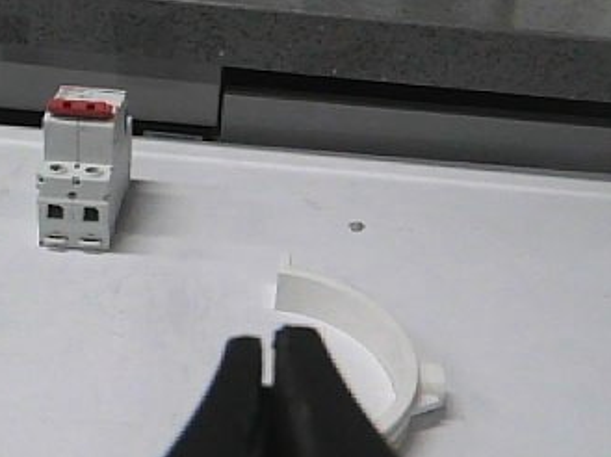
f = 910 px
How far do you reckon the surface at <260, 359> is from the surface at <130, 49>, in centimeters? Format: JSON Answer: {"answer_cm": 46.3}
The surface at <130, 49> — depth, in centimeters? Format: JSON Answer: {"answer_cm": 54.3}
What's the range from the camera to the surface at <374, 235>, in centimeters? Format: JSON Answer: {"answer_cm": 51.1}
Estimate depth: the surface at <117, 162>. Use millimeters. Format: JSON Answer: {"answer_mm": 470}
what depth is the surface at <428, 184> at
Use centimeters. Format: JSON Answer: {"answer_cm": 57.0}
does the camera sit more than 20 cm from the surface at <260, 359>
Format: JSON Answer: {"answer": false}
